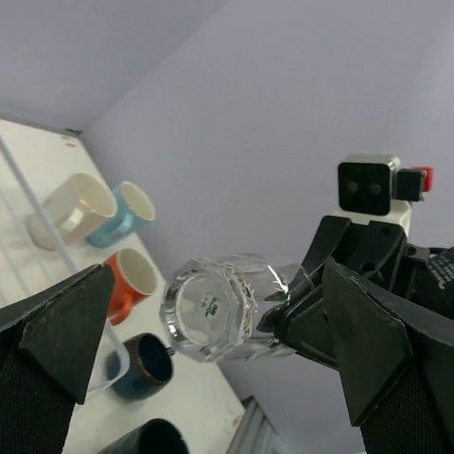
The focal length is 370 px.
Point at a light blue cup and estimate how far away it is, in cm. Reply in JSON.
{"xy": [136, 212], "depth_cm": 62.0}
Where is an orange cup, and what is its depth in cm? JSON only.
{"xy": [134, 271], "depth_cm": 56.9}
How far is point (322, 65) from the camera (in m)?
0.735
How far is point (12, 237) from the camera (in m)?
0.511
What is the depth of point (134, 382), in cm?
49.6
